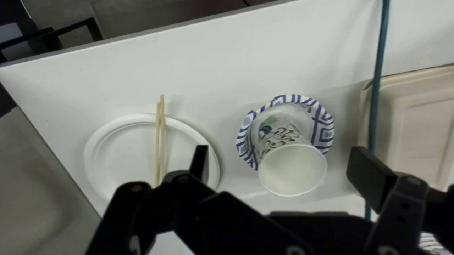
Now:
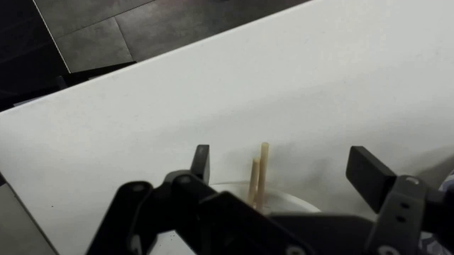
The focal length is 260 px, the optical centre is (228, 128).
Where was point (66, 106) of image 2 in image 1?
[55, 64]
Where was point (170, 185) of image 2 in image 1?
on the gripper
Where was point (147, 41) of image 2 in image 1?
out of view
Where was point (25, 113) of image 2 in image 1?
[29, 66]
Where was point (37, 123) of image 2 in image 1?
[37, 73]
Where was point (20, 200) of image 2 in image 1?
[26, 116]
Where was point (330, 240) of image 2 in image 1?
on the gripper
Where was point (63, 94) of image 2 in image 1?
[53, 58]
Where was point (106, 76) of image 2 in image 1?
[79, 50]
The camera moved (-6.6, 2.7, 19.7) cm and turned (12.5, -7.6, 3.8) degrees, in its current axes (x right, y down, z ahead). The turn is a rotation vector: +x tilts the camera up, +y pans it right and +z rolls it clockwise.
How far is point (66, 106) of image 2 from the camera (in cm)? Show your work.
In image 1: (55, 64)
Lens distortion: small
With the camera's turn undone = (55, 64) rotated by (-12.5, 7.6, -3.8) degrees = (103, 134)
Disparity in x = 103 - 66 = 37 px
Pixels from centre = 103 - 228 = -125 px
Depth = (focal length * move right - pixels from centre * move ahead) / disparity = (260 * (-6.6) - (-125) * 19.7) / 37 = (-1716 - (-2462.5)) / 37 = 746.5 / 37 = 20.2 cm
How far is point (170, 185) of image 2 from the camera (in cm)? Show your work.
In image 1: it moves with the camera, so can't triangulate
Depth: about 11.3 cm
